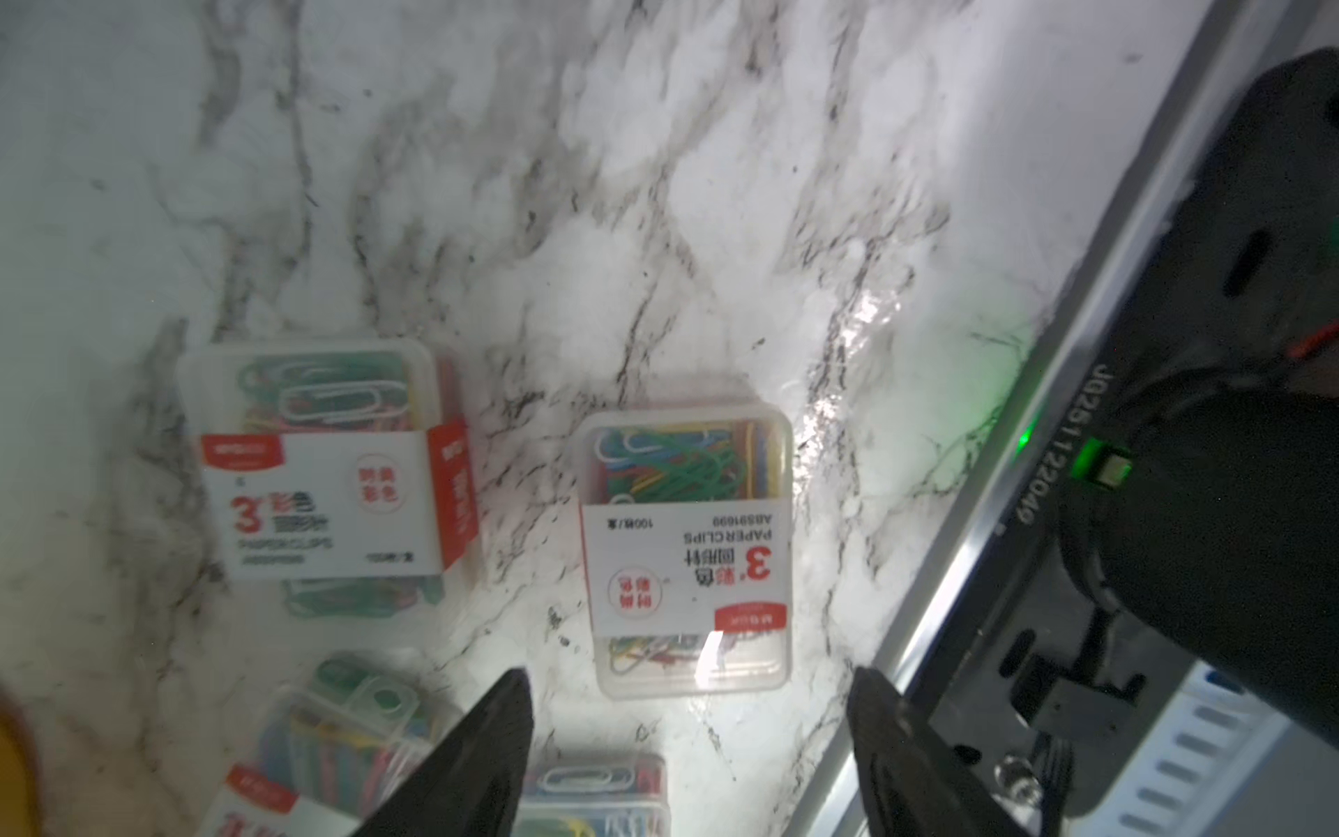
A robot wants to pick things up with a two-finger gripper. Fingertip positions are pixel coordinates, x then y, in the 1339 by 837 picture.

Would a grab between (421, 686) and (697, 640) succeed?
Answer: No

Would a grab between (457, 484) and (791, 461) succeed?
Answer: No

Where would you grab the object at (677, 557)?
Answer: [[553, 541], [815, 526]]

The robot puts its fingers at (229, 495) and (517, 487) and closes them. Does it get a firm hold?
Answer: Yes

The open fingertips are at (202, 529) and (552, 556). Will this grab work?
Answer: Yes

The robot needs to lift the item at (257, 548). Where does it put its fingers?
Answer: [[200, 503], [551, 527]]

